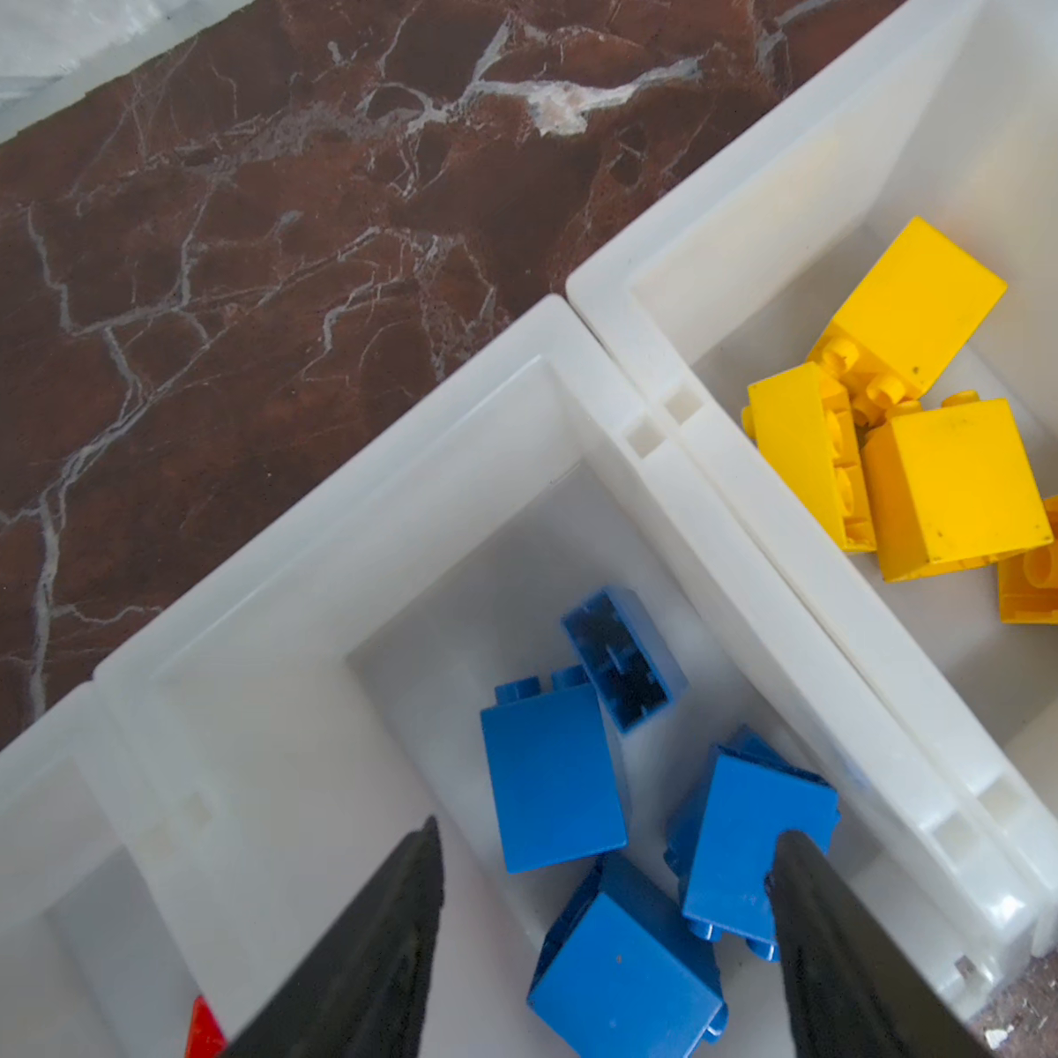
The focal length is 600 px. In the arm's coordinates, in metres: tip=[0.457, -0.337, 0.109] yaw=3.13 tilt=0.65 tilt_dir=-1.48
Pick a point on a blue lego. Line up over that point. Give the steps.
Blue lego: at (629, 663)
Going straight down, the gripper lands at: (619, 783)
Offset right in the picture ≈ 0.004 m
Offset up in the picture ≈ 0.029 m
Picture right, in the arm's axes = (cos(yaw), sin(yaw)) = (cos(3.13), sin(3.13)) = (-1.000, 0.012)
Picture up, in the arm's axes = (-sin(yaw), cos(yaw)) = (-0.012, -1.000)
Move = offset right * picture right + offset up * picture up = 0.004 * (-1.000, 0.012) + 0.029 * (-0.012, -1.000) = (-0.004, -0.029) m
Target = tip + move = (0.457, -0.337) + (-0.004, -0.029) = (0.453, -0.366) m
Distance to move = sqrt((-0.004)^2 + (-0.029)^2) = 0.029 m
Lined up before moving (within 0.02 m)? 0.029 >= 0.02, so no
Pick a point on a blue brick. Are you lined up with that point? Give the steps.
Blue brick: at (547, 740)
Going straight down, the gripper lands at: (619, 783)
Offset right in the picture ≈ -0.018 m
Offset up in the picture ≈ 0.011 m
Picture right, in the arm's axes = (cos(yaw), sin(yaw)) = (cos(3.13), sin(3.13)) = (-1.000, 0.012)
Picture up, in the arm's axes = (-sin(yaw), cos(yaw)) = (-0.012, -1.000)
Move = offset right * picture right + offset up * picture up = -0.018 * (-1.000, 0.012) + 0.011 * (-0.012, -1.000) = (0.018, -0.011) m
Target = tip + move = (0.457, -0.337) + (0.018, -0.011) = (0.475, -0.348) m
Distance to move = sqrt(0.018^2 + (-0.011)^2) = 0.021 m
Lined up (within 0.02 m)? 0.021 >= 0.02, so no
